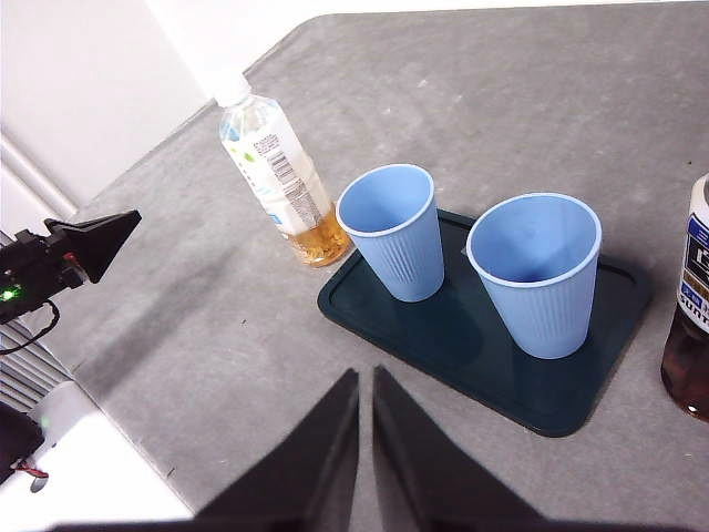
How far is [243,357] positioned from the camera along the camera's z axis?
0.50 m

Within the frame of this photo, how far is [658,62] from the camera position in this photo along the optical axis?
22.32 inches

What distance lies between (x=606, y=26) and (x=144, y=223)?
26.98 inches

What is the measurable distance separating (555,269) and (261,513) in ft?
1.17

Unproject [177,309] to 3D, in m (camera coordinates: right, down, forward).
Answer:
(-0.216, 0.053, 0.582)

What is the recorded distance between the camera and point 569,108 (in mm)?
571

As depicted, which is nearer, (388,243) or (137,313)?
(388,243)

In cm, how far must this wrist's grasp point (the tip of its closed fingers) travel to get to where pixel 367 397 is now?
31.0

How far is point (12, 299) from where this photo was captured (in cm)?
43.5

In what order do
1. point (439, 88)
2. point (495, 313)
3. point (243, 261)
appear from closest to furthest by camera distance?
point (495, 313), point (243, 261), point (439, 88)

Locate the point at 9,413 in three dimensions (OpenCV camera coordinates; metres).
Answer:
(-0.365, 0.155, 0.515)

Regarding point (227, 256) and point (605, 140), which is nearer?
point (605, 140)

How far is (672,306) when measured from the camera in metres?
0.38

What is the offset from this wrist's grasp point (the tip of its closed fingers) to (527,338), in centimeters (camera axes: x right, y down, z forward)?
(12.0, 2.5, 24.5)

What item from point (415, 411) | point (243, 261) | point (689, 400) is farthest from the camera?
point (243, 261)

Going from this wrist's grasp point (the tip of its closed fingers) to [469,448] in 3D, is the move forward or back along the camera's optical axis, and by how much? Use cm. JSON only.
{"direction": "forward", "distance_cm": 24.4}

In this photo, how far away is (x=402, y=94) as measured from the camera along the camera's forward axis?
0.71 metres

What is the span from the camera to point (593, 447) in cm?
34.0

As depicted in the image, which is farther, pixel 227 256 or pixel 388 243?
pixel 227 256

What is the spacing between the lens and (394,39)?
0.83 meters

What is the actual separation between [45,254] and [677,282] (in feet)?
1.75

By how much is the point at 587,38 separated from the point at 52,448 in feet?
2.58

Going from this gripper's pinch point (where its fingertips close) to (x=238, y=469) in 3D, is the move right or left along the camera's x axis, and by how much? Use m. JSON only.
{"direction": "left", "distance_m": 0.106}

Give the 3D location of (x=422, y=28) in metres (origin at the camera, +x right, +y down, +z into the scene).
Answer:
(0.096, -0.385, 0.819)

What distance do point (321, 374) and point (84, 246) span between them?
0.25 m

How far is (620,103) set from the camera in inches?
21.47

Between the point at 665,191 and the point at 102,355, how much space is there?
0.61 meters
